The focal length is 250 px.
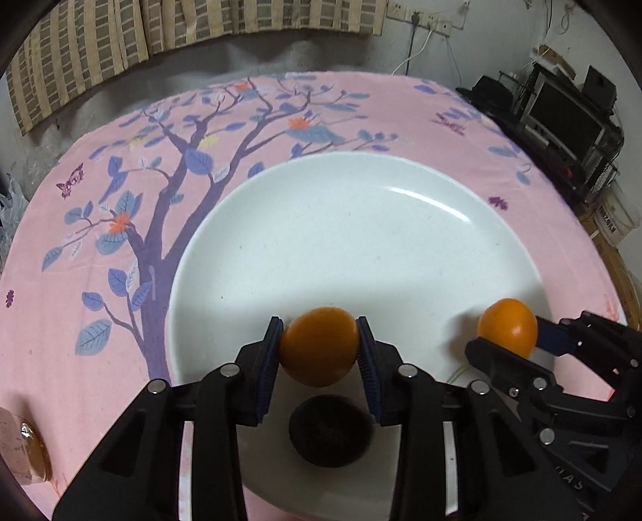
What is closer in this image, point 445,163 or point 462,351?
point 462,351

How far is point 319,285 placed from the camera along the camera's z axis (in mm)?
157

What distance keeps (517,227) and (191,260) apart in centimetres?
30.5

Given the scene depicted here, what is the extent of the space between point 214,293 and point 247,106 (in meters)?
0.296

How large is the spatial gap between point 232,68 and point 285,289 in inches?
35.36

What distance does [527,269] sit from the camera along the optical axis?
5.81 inches

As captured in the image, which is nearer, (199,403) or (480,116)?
(199,403)

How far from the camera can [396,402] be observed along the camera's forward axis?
2.63 inches

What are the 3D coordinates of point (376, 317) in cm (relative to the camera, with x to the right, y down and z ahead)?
(3.7, 3.3, 14.8)

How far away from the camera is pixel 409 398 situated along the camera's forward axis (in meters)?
0.066

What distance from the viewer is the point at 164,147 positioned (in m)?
0.237

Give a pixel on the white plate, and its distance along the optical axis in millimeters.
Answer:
(361, 240), 177 millimeters

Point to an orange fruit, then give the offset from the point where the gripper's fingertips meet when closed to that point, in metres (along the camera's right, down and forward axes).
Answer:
[318, 351], offset (0.001, 0.001, -0.035)

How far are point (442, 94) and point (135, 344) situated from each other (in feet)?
2.138

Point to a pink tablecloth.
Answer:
(100, 240)

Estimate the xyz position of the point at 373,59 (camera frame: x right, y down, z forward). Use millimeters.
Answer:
(222, -817, 715)

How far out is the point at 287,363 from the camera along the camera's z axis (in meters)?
0.101

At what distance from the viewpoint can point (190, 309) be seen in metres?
0.116

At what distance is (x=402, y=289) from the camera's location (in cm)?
15.9

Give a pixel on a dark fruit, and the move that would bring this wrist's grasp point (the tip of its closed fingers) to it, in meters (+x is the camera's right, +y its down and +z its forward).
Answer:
(329,429), offset (0.005, 0.035, -0.043)

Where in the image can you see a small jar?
(24, 445)

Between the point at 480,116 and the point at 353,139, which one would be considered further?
the point at 480,116
